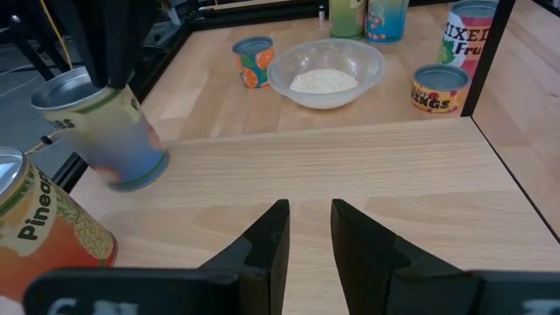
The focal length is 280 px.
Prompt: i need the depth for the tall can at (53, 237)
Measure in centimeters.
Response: 17.3 cm.

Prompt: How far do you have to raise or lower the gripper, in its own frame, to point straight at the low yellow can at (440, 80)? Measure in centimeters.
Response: 2.9 cm up.

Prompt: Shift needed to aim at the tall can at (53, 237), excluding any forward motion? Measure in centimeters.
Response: 15.2 cm to the left, 4.9 cm down.

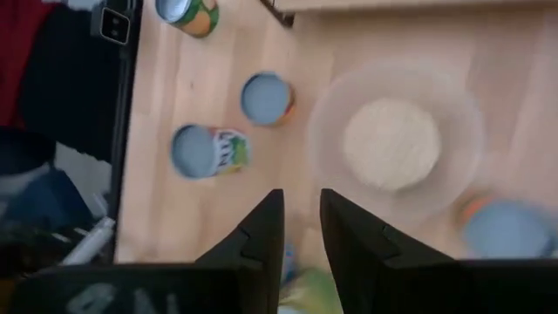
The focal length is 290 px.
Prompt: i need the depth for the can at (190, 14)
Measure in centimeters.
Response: 35.7 cm.

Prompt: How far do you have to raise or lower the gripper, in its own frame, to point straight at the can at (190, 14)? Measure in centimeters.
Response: 9.7 cm up.

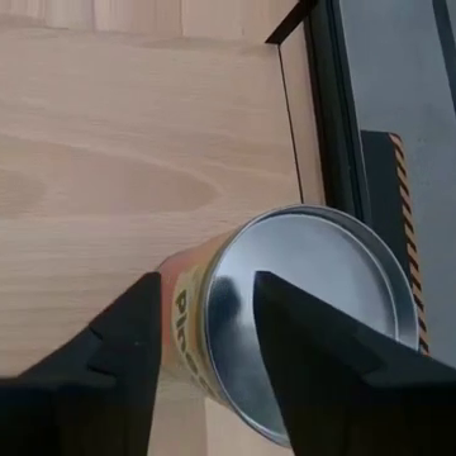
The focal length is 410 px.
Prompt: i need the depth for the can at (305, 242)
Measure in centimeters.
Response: 12.6 cm.

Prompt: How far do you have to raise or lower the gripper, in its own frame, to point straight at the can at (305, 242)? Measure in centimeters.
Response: 0.7 cm up.

